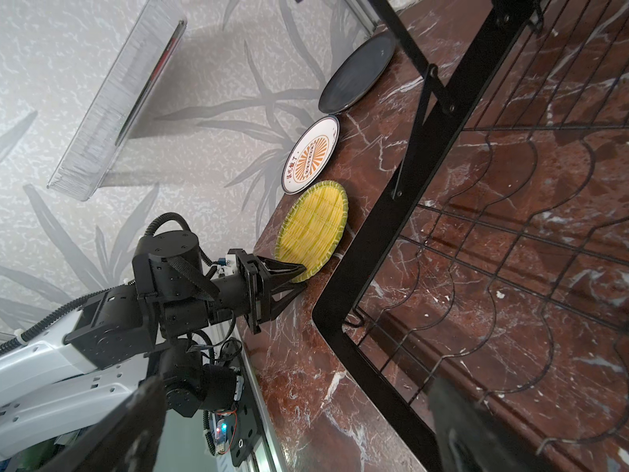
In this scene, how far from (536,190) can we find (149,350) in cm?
42.5

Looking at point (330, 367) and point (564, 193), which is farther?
point (330, 367)

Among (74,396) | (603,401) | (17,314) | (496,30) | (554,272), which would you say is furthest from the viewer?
(17,314)

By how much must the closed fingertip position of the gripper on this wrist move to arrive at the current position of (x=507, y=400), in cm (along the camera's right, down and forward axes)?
(14.9, 6.3, 11.3)

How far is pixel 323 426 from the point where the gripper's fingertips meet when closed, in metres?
0.265

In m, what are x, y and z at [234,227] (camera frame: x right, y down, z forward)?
(-0.218, -0.020, 0.697)

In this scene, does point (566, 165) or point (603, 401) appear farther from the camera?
point (566, 165)

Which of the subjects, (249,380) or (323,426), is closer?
(323,426)

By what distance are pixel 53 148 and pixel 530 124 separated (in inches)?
29.62

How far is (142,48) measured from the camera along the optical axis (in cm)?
49.1

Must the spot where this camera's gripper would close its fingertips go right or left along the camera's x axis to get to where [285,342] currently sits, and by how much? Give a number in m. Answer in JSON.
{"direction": "left", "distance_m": 0.041}

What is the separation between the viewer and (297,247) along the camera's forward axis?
480mm

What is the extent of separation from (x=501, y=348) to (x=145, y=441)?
24.9cm

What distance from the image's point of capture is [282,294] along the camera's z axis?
46.1 cm

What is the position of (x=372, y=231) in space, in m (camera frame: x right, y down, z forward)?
(0.061, -0.005, 0.291)

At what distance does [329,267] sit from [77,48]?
58.7 cm

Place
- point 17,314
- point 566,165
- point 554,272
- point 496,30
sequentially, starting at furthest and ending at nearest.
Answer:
point 17,314
point 496,30
point 566,165
point 554,272

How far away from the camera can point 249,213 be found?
705 millimetres

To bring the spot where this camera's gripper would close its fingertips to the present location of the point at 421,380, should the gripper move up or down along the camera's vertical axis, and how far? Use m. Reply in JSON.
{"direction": "down", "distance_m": 0.075}

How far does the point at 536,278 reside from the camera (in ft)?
0.742

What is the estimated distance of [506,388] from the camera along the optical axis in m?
0.211

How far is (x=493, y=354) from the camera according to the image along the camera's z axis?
8.85 inches

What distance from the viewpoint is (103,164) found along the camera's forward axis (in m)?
0.458

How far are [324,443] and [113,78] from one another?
669 millimetres

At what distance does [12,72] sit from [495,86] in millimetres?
752

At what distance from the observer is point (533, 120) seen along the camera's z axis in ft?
0.915

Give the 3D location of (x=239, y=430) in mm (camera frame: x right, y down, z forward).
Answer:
(-117, 277, 396)
